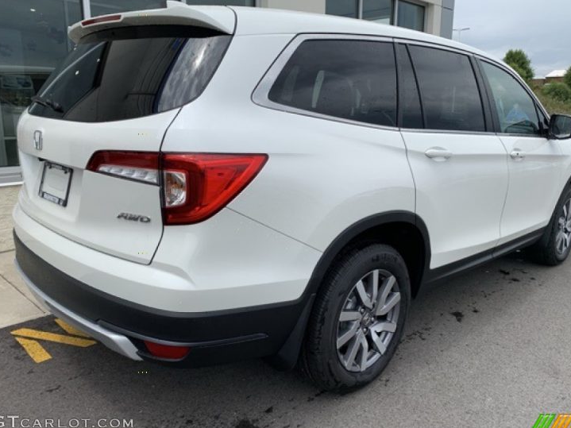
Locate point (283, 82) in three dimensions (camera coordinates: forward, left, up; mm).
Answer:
(2183, 10, 570)

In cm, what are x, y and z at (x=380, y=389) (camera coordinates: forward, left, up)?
(271, -51, -94)

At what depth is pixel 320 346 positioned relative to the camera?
2.35m

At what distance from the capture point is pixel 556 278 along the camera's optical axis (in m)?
4.44

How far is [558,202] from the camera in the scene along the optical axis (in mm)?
4379

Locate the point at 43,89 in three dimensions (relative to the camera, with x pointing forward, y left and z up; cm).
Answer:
(276, 131, 67)

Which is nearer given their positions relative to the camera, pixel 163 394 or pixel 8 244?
pixel 163 394

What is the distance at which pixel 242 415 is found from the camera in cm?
250

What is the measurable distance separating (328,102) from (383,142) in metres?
0.36

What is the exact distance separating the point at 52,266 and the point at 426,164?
1946mm

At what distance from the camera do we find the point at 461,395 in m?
2.65

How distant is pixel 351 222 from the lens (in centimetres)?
231

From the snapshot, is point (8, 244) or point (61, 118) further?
point (8, 244)

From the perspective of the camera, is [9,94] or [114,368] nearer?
[114,368]

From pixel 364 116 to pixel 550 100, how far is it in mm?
59674

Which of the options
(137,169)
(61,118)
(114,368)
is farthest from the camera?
(114,368)

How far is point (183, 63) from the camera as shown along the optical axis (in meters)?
2.02

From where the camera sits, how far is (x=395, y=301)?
2.74m

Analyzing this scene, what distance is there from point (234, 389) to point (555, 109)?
181ft

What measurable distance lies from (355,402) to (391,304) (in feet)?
1.78

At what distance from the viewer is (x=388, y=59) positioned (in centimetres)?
275

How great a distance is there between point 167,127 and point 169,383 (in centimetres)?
152

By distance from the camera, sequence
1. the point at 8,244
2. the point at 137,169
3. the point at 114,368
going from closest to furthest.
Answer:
the point at 137,169 < the point at 114,368 < the point at 8,244
